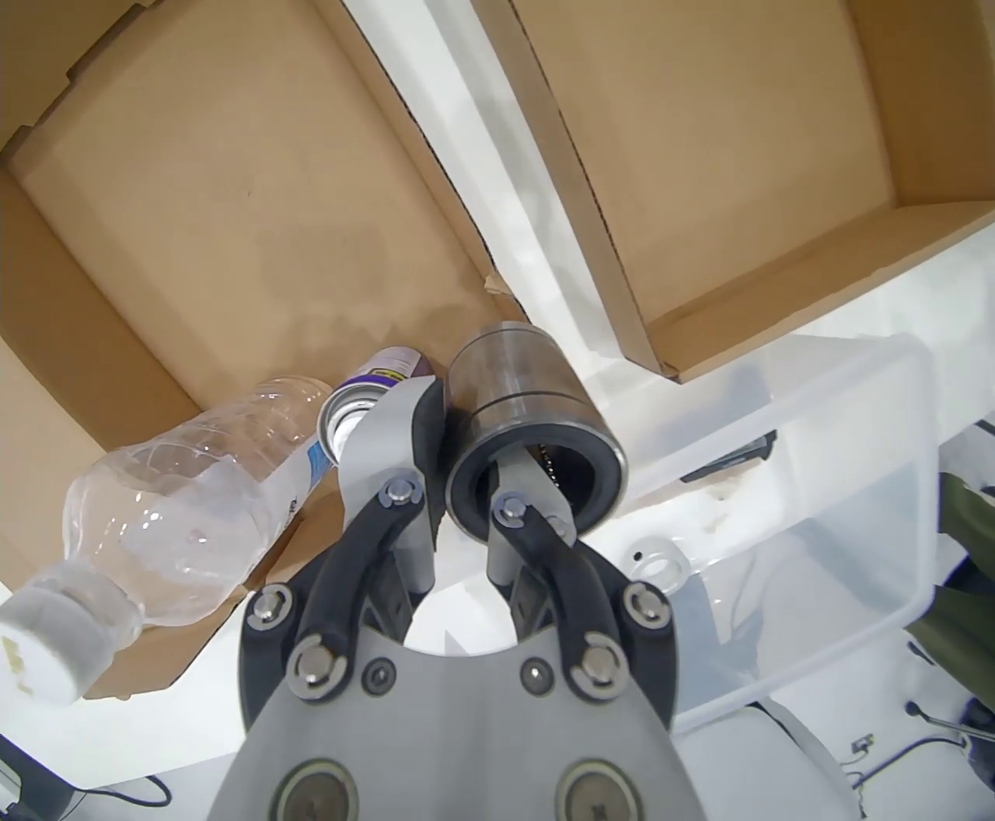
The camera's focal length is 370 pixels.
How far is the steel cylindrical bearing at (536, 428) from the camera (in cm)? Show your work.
Physical span: about 5.2 cm
Opposite edges: (444, 435), (606, 423)
Span in pixels = sqrt((606 - 444)^2 + (435 - 423)^2) = 162 px
Depth = focal length * physical span / span in pixels = 370 * 5.2 / 162 = 11.9 cm
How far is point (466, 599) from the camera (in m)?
0.307
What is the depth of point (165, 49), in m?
0.172
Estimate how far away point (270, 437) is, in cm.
16.5
